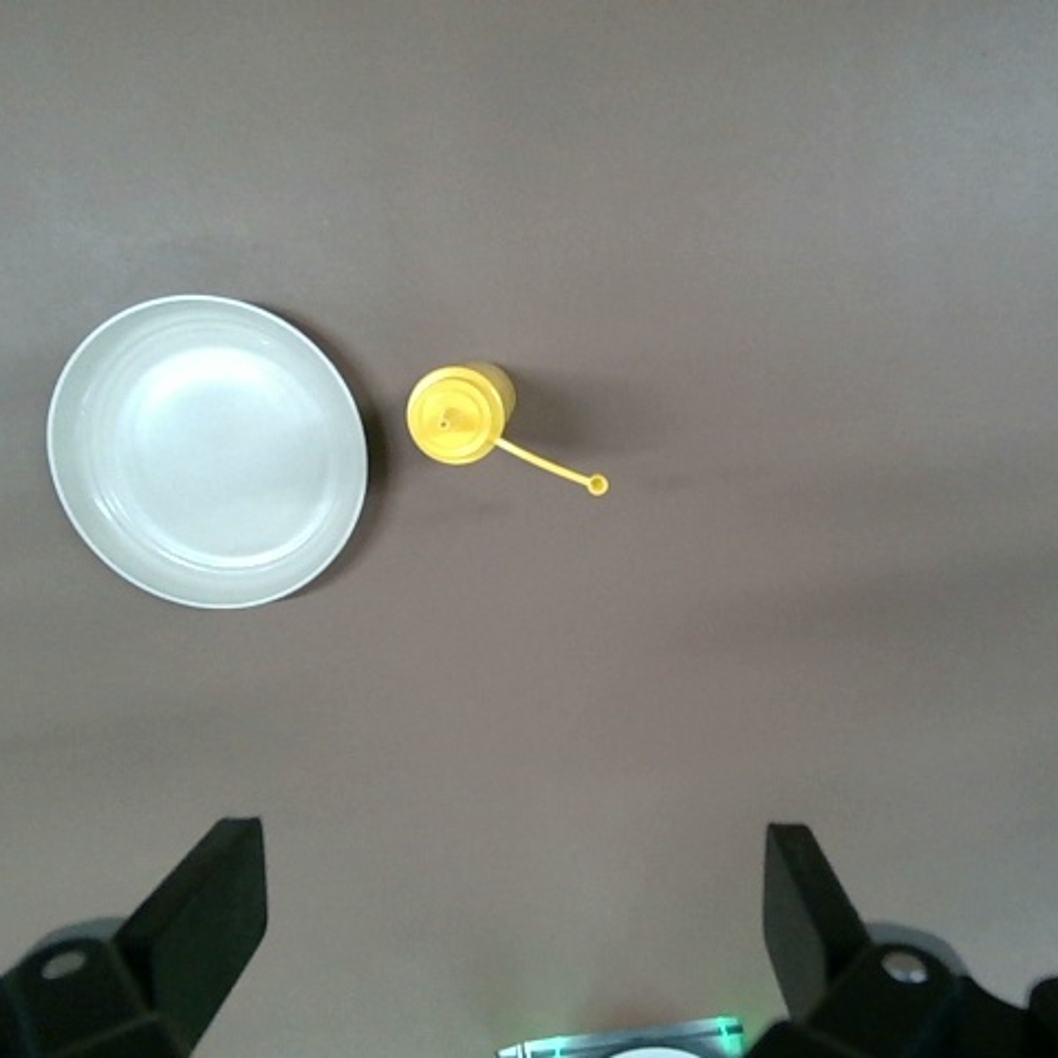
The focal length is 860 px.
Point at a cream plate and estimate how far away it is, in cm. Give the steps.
Location: (206, 435)
Edges: (49, 451), (364, 451)
Apparent size = 364 − 49 = 315 px
Real size ≈ 19.6 cm
Distance from the camera = focal length × real size / apparent size = 860 × 19.6 / 315 = 53.5 cm
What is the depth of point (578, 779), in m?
0.620
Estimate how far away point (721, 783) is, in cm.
62.5
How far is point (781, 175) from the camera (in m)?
0.526
